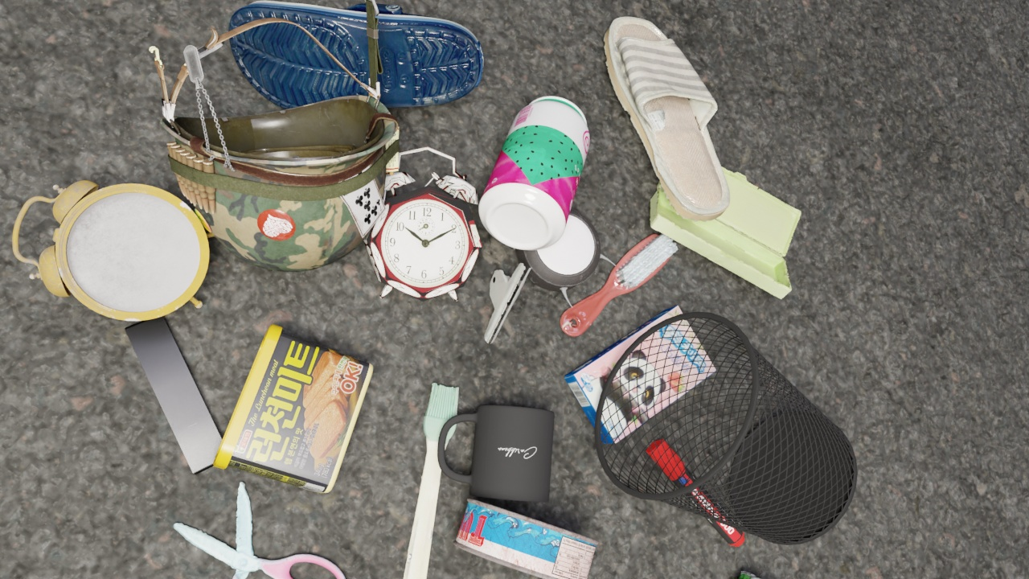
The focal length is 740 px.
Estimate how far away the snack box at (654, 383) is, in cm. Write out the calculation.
Edge pixels: (585, 413), (698, 338)
Real size ≈ 14.9 cm
Size in the image = √((698 − 585)² + (413 − 338)²) = 136 px
Depth = focal length × real size ÷ size in the image = 740 × 14.9 ÷ 136 = 81.1 cm
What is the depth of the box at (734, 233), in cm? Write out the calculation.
Edge pixels: (650, 206), (790, 283)
Real size ≈ 19.1 cm
Size in the image = √((790 − 650)² + (283 − 206)²) = 160 px
Depth = focal length × real size ÷ size in the image = 740 × 19.1 ÷ 160 = 88.3 cm
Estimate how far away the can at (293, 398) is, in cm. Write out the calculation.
Edge pixels: (319, 346), (269, 478)
Real size ≈ 13.0 cm
Size in the image = √((319 − 269)² + (478 − 346)²) = 141 px
Depth = focal length × real size ÷ size in the image = 740 × 13.0 ÷ 141 = 68.2 cm
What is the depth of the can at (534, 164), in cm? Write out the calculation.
Edge pixels: (569, 100), (509, 246)
Real size ≈ 16.5 cm
Size in the image = √((569 − 509)² + (246 − 100)²) = 158 px
Depth = focal length × real size ÷ size in the image = 740 × 16.5 ÷ 158 = 77.3 cm
